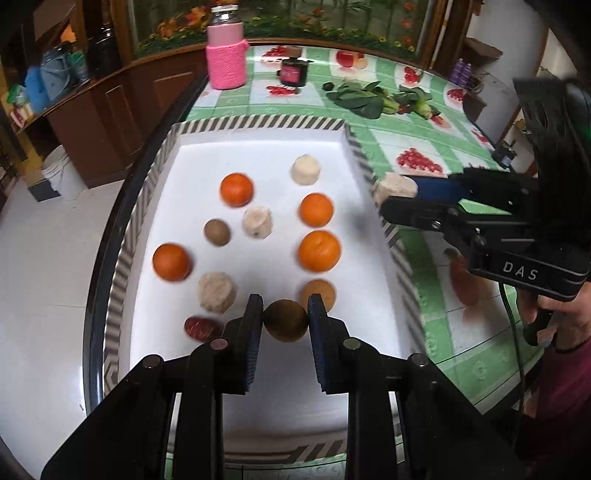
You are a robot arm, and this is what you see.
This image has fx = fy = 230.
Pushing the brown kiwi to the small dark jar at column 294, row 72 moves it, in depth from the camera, farther
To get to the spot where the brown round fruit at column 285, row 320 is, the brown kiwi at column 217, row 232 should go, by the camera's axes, 0.055 metres to the right, 0.049 metres down and 0.065 metres back.
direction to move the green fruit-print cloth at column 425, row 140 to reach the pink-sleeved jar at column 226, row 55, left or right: left
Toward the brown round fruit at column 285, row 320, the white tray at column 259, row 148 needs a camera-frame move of 0.032 metres to the right, 0.157 metres down and 0.152 metres back.
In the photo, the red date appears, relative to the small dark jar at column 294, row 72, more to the left.
